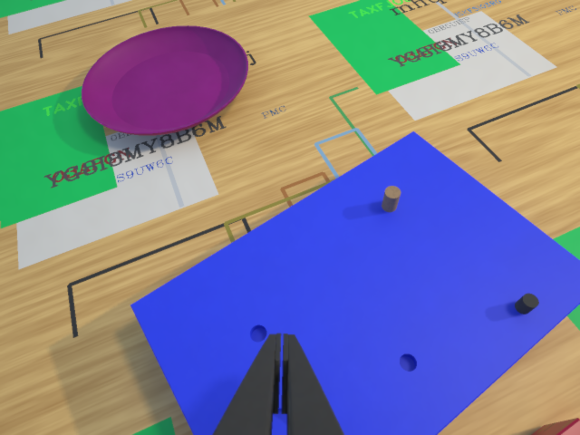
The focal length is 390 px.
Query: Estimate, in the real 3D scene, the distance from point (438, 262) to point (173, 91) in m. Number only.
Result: 0.25
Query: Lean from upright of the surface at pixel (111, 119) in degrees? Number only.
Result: 59
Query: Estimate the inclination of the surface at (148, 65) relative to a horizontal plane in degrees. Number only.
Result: 0
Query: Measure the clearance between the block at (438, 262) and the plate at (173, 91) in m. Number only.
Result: 0.11
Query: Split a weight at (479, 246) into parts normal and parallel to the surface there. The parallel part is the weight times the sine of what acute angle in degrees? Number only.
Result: 0
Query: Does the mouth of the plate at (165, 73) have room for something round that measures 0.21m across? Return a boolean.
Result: False
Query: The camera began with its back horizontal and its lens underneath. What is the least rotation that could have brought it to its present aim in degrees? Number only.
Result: 33
